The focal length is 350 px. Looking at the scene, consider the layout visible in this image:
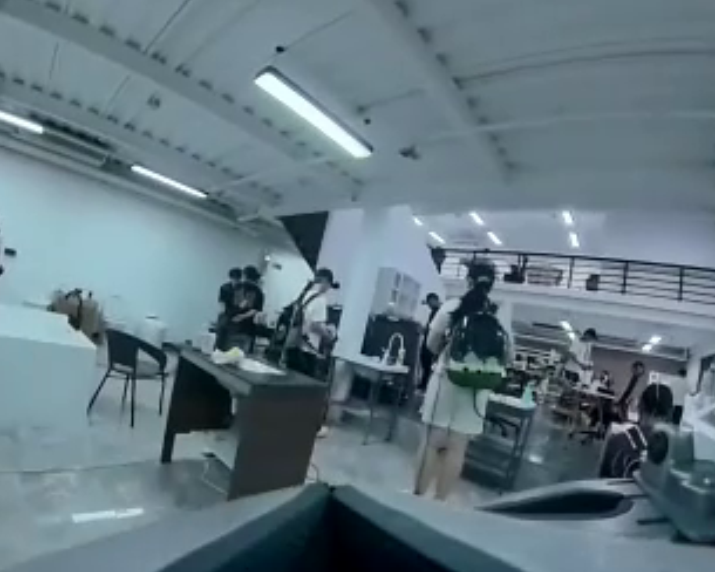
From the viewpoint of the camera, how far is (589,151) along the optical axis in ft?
8.842

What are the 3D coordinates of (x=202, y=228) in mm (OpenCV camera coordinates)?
(-2291, -885, 4984)

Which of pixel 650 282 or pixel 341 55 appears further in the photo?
pixel 650 282

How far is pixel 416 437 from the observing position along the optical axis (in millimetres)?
3379

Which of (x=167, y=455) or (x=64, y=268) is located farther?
(x=64, y=268)

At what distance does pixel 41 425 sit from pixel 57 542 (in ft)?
3.846

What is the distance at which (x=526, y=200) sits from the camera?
10.822ft

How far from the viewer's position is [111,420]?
212.2cm

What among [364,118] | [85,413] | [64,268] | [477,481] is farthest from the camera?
[64,268]

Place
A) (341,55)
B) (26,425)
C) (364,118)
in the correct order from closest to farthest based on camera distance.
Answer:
(26,425), (341,55), (364,118)

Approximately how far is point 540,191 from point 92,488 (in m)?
4.001

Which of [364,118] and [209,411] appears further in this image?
[364,118]

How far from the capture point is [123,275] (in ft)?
14.524

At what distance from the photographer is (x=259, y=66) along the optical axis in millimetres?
2556

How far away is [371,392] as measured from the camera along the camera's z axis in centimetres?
365.3

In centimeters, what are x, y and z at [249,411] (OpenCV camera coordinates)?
(-45.3, 52.8, 139.2)

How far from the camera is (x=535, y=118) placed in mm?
2527

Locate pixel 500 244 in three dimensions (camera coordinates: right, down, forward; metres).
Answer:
(1.969, -0.580, 4.757)

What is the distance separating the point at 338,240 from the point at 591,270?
11.415 feet

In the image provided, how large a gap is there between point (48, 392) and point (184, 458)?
0.977 m

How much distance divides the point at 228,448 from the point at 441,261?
3897 millimetres

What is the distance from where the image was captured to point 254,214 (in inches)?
197.11

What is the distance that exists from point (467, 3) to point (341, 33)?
0.838 m
